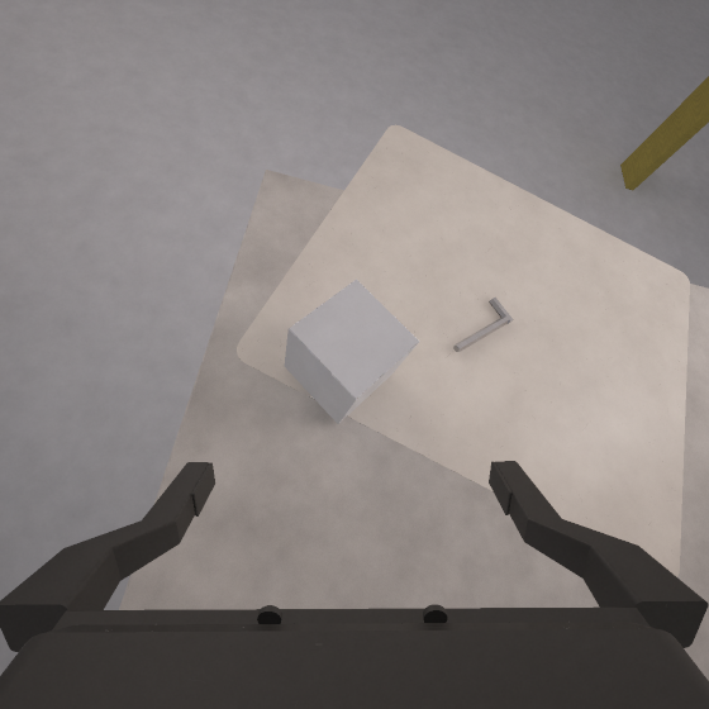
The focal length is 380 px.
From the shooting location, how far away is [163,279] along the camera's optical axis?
1.081 meters

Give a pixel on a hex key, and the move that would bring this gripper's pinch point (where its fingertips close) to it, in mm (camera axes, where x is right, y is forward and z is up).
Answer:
(488,328), offset (154, 299, 73)

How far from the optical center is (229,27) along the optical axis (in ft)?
5.190

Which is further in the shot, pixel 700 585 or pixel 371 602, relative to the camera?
pixel 700 585

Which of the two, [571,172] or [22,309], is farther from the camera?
[571,172]

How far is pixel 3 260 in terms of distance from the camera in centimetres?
100.9

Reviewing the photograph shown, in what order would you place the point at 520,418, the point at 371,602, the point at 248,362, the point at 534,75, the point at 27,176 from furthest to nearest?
the point at 534,75 > the point at 27,176 > the point at 520,418 > the point at 248,362 > the point at 371,602

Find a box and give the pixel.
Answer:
[346,350]

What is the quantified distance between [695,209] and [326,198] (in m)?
2.097

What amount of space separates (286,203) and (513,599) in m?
0.475

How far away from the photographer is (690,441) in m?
0.447

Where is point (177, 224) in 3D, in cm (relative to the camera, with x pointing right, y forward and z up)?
(-53.6, 116.0, 39.4)

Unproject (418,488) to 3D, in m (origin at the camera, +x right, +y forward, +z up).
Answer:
(0.060, 0.361, -0.126)

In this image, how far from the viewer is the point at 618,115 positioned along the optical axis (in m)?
1.939

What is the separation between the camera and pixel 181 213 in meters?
1.179

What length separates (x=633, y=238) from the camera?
1.579m

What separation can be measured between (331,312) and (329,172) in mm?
1224

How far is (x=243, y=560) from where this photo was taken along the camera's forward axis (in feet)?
1.016

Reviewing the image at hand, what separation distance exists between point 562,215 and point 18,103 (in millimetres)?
1634
